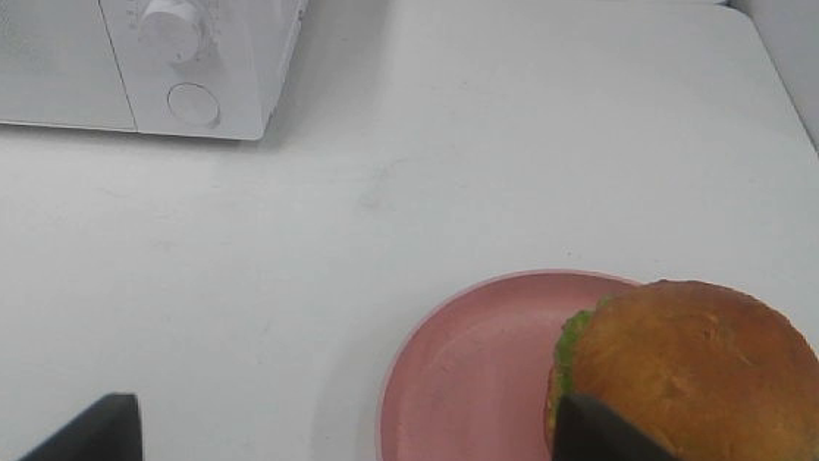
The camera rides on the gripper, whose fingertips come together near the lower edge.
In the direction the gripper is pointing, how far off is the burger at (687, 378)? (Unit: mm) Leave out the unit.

149

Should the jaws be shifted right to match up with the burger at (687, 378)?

yep

